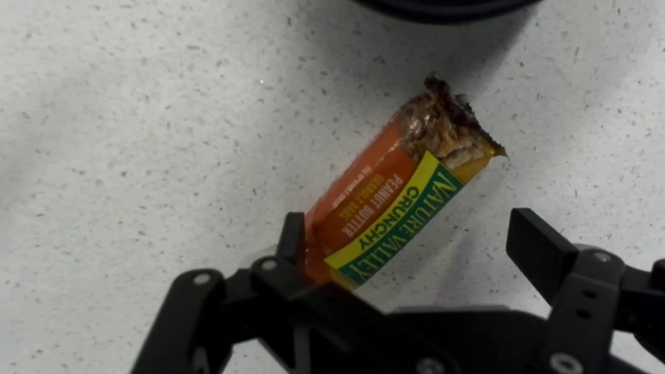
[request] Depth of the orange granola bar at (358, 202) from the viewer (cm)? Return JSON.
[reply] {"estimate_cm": 17}
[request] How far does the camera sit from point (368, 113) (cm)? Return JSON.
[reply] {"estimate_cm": 18}
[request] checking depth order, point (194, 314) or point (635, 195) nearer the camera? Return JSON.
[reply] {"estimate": "point (194, 314)"}
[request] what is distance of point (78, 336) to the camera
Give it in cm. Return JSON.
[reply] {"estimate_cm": 20}
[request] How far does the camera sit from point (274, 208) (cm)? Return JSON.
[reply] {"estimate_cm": 19}
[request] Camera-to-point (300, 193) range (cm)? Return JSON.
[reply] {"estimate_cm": 19}
